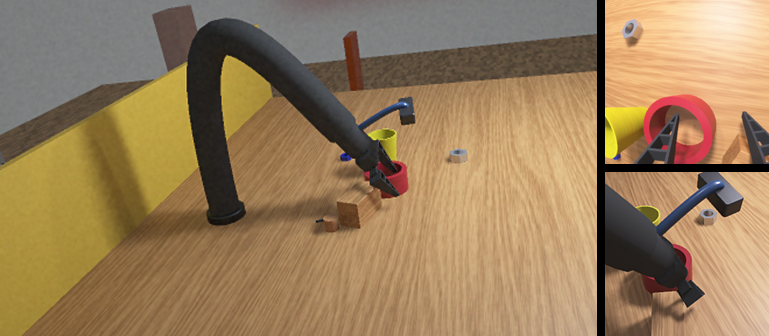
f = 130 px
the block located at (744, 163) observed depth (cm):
12
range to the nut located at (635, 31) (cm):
22
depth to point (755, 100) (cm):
17
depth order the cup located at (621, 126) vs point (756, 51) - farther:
point (756, 51)
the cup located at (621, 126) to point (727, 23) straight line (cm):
21
